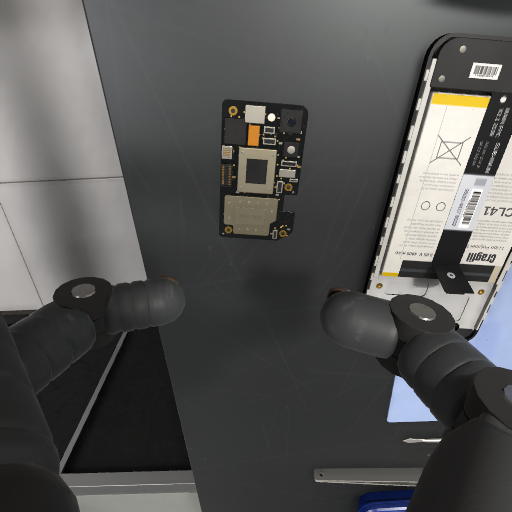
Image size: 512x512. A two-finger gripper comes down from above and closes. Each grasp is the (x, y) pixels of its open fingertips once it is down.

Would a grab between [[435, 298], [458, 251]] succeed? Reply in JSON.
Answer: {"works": true}

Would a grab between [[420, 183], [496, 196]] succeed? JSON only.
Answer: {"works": false, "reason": "misses"}

